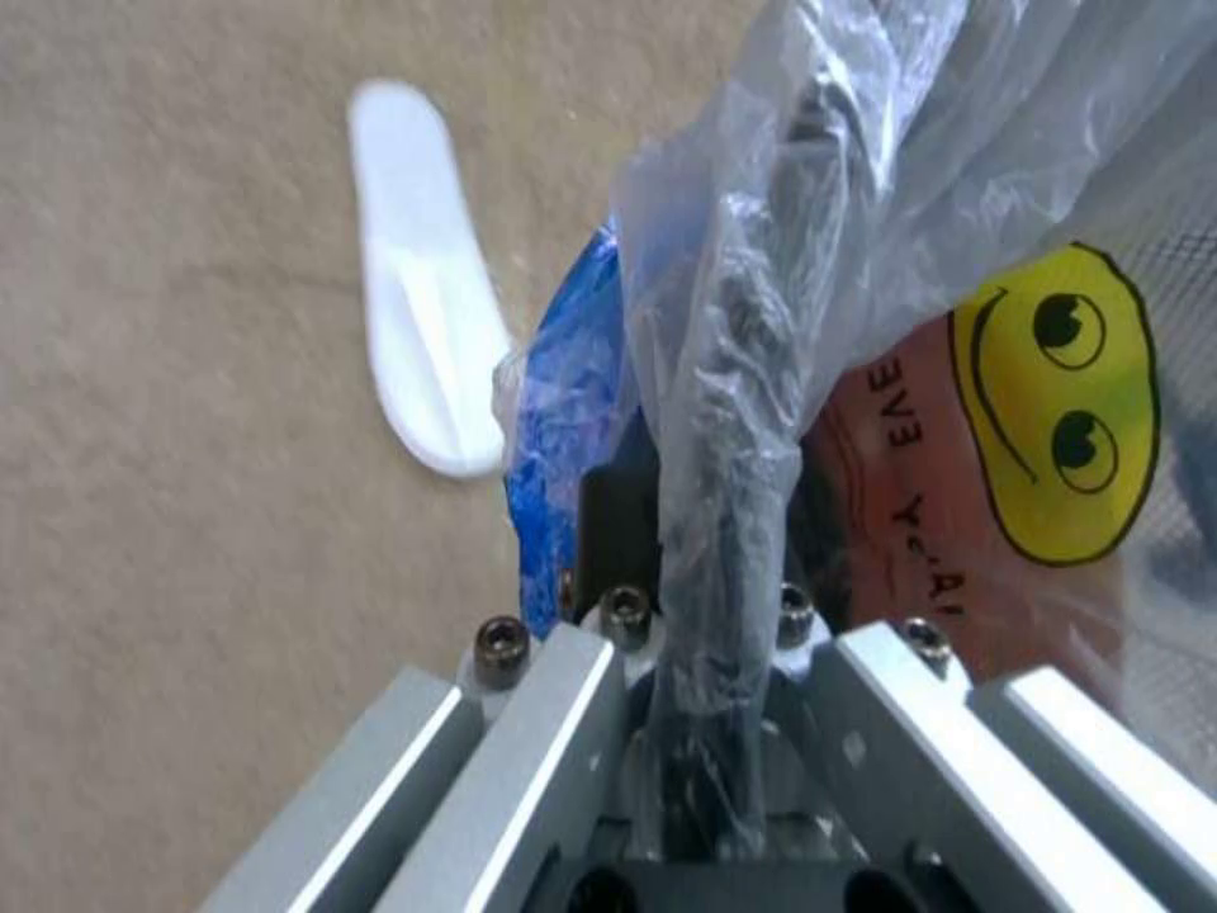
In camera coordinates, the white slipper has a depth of 48.0 centimeters.
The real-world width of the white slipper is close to 9.7 centimeters.
